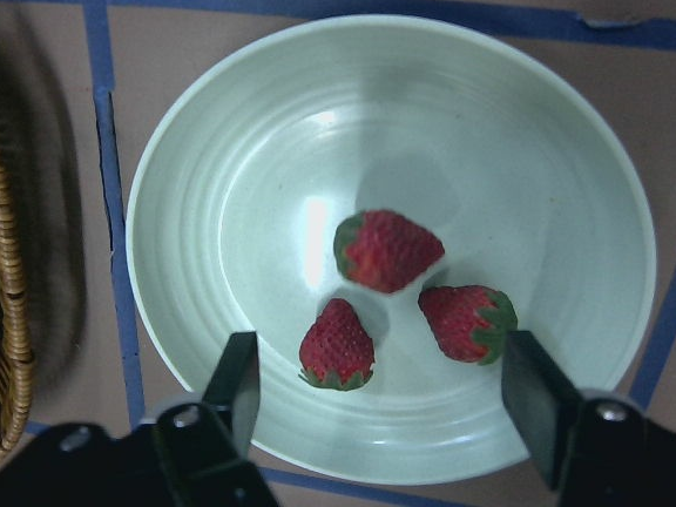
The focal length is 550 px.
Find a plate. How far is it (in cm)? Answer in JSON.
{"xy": [333, 119], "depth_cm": 20.3}
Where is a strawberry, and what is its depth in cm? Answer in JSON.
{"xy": [383, 249], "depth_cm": 19.9}
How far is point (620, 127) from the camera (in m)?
0.194
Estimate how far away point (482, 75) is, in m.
0.181
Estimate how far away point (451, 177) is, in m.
0.205
